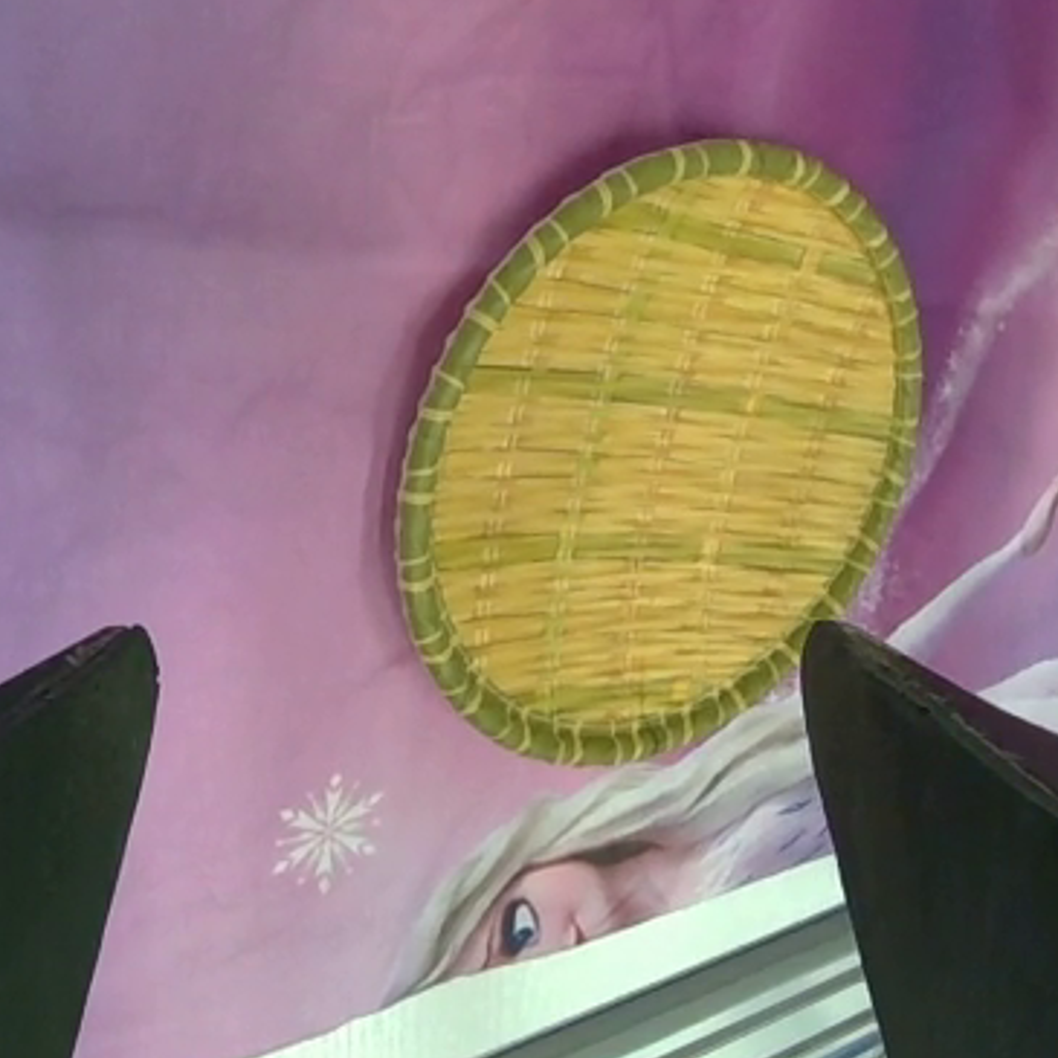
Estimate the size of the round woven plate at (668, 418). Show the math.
Physical size ≈ 17.5 cm
Edges: (477, 727), (842, 179)
Size in pixels = sqrt((842 - 477)^2 + (727 - 179)^2) = 658 px
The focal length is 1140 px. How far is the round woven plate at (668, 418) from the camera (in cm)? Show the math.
Depth = focal length * physical size / size in pixels = 1140 * 17.5 / 658 = 30.3 cm
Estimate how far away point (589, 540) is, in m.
0.318
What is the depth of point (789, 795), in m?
0.417
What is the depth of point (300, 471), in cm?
26.7
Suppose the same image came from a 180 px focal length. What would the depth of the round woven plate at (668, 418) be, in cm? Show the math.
Depth = focal length * physical size / size in pixels = 180 * 17.5 / 658 = 4.8 cm
